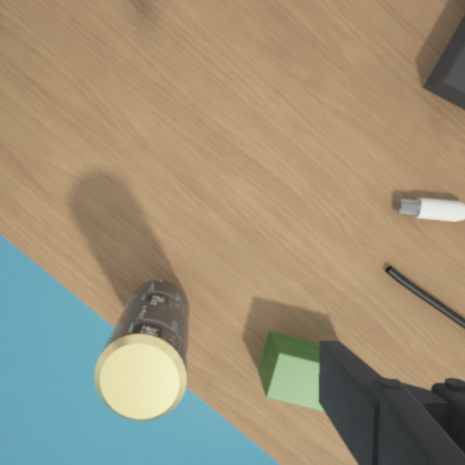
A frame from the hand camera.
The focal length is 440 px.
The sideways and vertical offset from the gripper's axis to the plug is 20.4 cm to the right and 4.1 cm up.
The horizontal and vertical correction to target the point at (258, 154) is 6.9 cm to the right and 8.5 cm up.
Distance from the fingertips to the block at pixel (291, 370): 22.3 cm.
